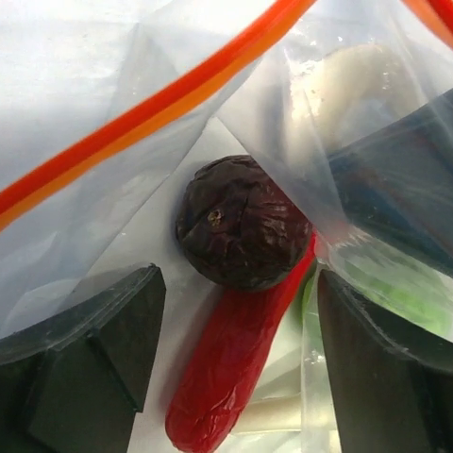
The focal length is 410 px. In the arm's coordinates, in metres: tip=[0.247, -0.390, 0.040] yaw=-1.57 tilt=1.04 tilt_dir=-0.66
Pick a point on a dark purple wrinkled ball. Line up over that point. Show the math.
Dark purple wrinkled ball: at (242, 228)
Going straight down, the gripper lands at: (235, 275)
Gap right in the image ≈ 0.001 m
Gap up in the image ≈ 0.017 m
Image right, in the arm's axes = (cos(yaw), sin(yaw)) = (cos(-1.57), sin(-1.57)) = (0.001, -1.000)
Image up, in the arm's axes = (-sin(yaw), cos(yaw)) = (1.000, 0.001)
Move = gap right · image right + gap up · image up = 0.001 · (0.001, -1.000) + 0.017 · (1.000, 0.001) = (0.017, -0.001) m
Target = tip + move = (0.247, -0.390) + (0.017, -0.001) = (0.264, -0.391) m
Distance to move = √(0.017² + (-0.001)²) = 0.017 m
Already lined up (within 0.02 m)? 0.017 < 0.02, so yes
